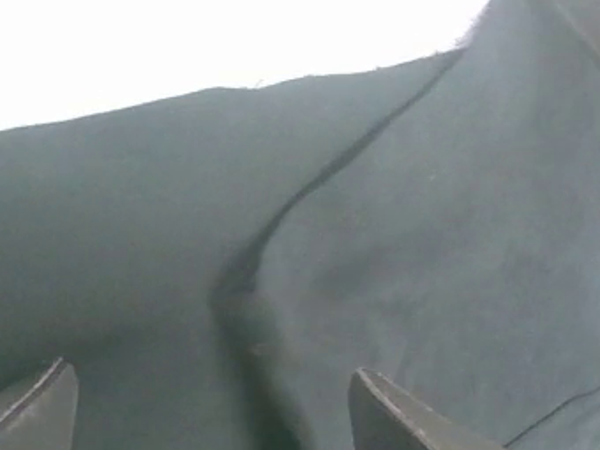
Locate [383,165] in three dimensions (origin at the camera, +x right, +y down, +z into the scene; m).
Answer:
(0.025, -0.018, 0.217)

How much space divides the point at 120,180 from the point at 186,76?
0.029 metres

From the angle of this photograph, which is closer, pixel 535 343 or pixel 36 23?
pixel 36 23

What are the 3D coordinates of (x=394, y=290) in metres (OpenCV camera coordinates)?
(0.031, 0.022, 0.233)

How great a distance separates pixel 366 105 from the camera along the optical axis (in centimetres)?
20.8

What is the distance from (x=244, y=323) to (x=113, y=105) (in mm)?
67

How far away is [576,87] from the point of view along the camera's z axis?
0.291m

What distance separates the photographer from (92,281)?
0.149m

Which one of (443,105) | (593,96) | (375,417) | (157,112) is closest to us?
(375,417)

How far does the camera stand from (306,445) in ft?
0.669

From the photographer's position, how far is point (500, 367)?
11.95 inches

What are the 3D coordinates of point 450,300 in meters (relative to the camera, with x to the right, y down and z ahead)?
(0.055, 0.028, 0.260)

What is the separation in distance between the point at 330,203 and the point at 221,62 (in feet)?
0.185

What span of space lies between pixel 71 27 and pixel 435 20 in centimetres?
12.6

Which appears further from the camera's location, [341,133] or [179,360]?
[341,133]

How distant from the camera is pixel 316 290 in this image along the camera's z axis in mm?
205

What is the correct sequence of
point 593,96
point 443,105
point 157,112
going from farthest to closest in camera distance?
1. point 593,96
2. point 443,105
3. point 157,112

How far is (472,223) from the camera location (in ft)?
0.841

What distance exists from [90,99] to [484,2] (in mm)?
152

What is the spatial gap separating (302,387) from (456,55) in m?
0.119

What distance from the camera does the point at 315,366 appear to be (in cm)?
20.5

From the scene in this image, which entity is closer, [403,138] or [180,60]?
[180,60]

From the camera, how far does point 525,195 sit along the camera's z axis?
11.10 inches
